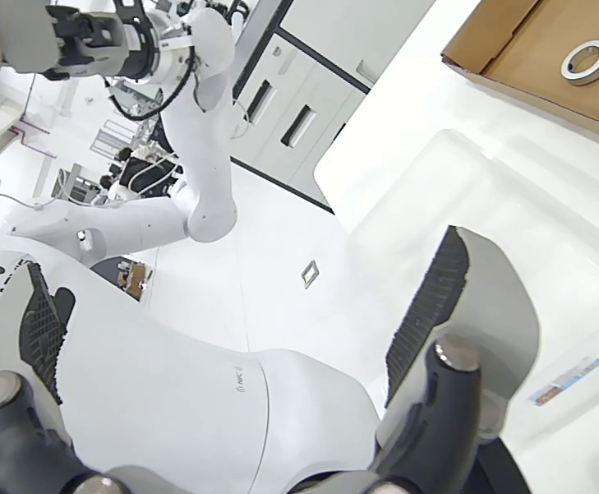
depth to the point at (x=417, y=209) - 62.3 cm
depth to the point at (x=538, y=35) - 55.1 cm
depth to the point at (x=281, y=111) - 100.7 cm
depth to the point at (x=246, y=429) - 43.9 cm
depth to the point at (x=400, y=463) - 6.5 cm
